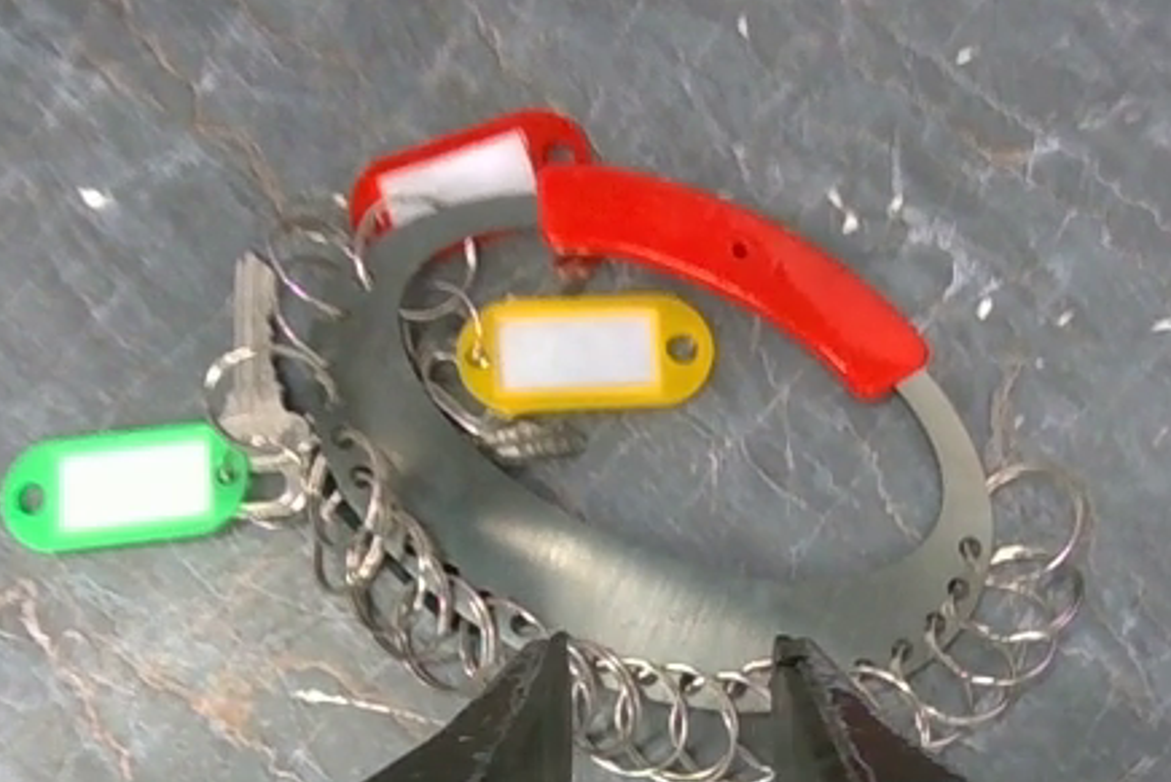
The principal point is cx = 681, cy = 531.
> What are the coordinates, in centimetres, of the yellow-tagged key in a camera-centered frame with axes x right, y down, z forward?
(-1.9, -3.4, 22.0)
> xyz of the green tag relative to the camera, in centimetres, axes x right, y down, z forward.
(-10.1, -0.9, 21.9)
